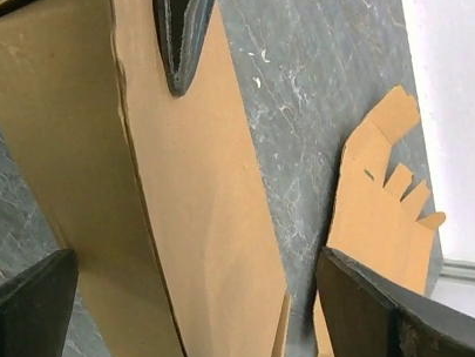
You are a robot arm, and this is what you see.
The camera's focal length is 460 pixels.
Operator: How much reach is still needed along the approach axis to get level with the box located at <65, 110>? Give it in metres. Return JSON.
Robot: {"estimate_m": 0.014}
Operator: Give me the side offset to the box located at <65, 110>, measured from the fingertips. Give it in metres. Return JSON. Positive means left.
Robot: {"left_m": 0.033}
